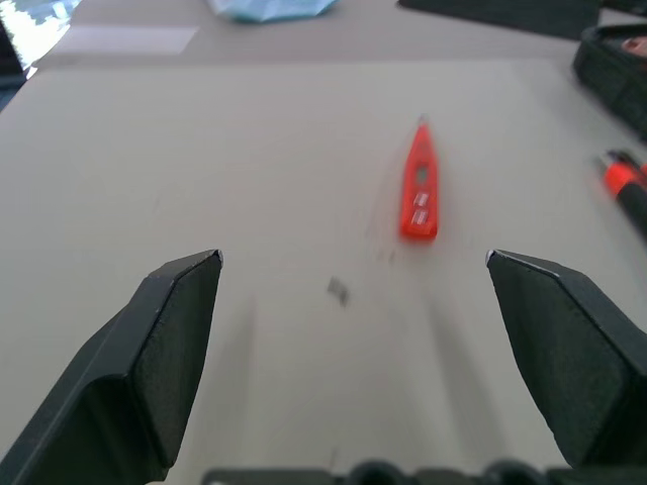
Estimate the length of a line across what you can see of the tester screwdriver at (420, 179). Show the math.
Actual size ≈ 1.8 cm
Opposite edges: (402, 179), (438, 179)
Apparent size = 438 − 402 = 36 px
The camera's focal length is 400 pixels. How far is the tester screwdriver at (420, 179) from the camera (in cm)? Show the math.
Depth = focal length × actual size / apparent size = 400 × 1.8 / 36 = 20.0 cm
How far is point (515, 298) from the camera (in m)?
0.091
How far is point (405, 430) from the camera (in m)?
0.130
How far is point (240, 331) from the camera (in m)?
0.155
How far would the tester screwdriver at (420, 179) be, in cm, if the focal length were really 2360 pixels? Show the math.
Depth = focal length × actual size / apparent size = 2360 × 1.8 / 36 = 118.0 cm
